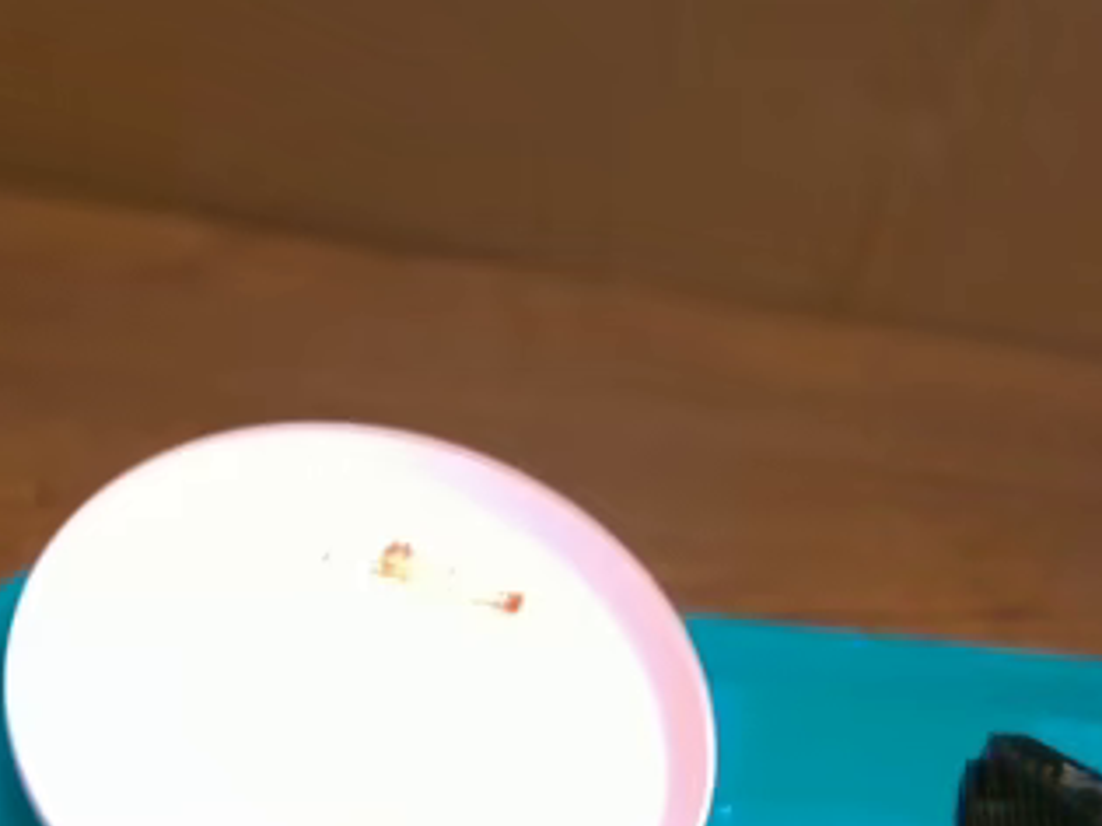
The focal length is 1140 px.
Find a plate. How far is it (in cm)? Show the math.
Position in the image: (355, 691)
Opposite edges: (11, 628), (707, 802)
Size in pixels = √((707 - 11)² + (802 - 628)²) = 717 px
Real size ≈ 18.0 cm
Depth = focal length × real size / size in pixels = 1140 × 18.0 / 717 = 28.6 cm
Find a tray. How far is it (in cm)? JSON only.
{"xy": [862, 715], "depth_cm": 35.9}
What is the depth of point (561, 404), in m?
0.50
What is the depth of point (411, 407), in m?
0.48
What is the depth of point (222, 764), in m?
0.29
